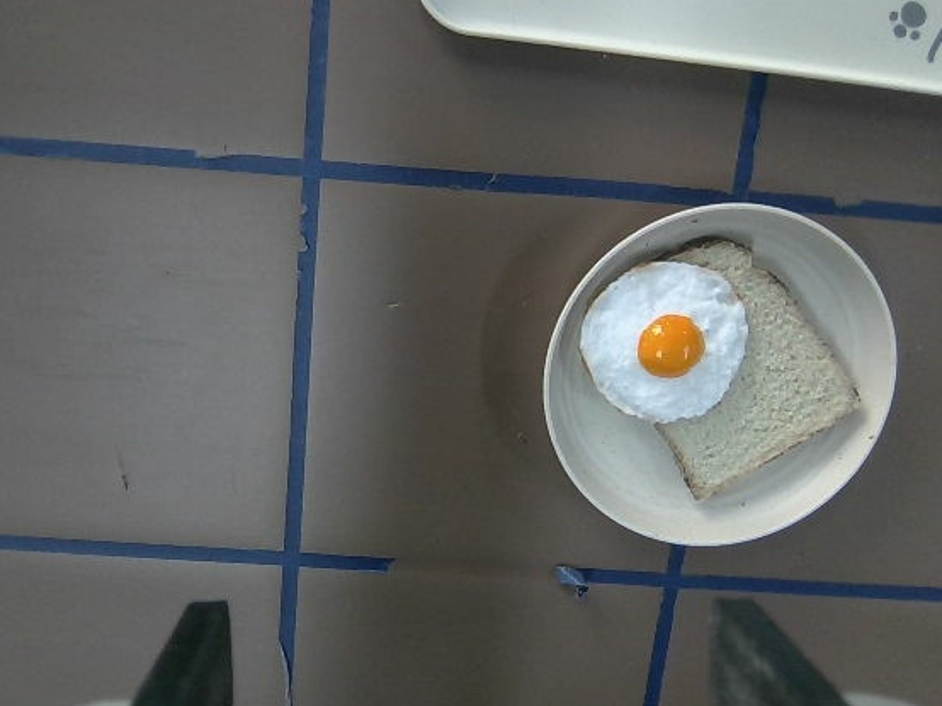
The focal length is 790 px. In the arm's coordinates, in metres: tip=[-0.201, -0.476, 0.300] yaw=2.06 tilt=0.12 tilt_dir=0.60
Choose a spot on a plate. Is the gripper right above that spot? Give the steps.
Plate: pixel (619, 473)
Going straight down, the gripper lands at: (416, 319)
Offset right in the image ≈ 0.121 m
Offset up in the image ≈ -0.094 m
Image right, in the arm's axes = (cos(yaw), sin(yaw)) = (cos(2.06), sin(2.06)) = (-0.470, 0.883)
Image up, in the arm's axes = (-sin(yaw), cos(yaw)) = (-0.883, -0.470)
Move = offset right × image right + offset up × image up = 0.121 × (-0.470, 0.883) + (-0.094) × (-0.883, -0.470) = (0.026, 0.151) m
Goal = tip + move = (-0.201, -0.476) + (0.026, 0.151) = (-0.175, -0.325) m
Distance to move = √(0.026² + 0.151²) = 0.153 m
Lined up (within 0.02 m)? 0.153 ≥ 0.02, so no
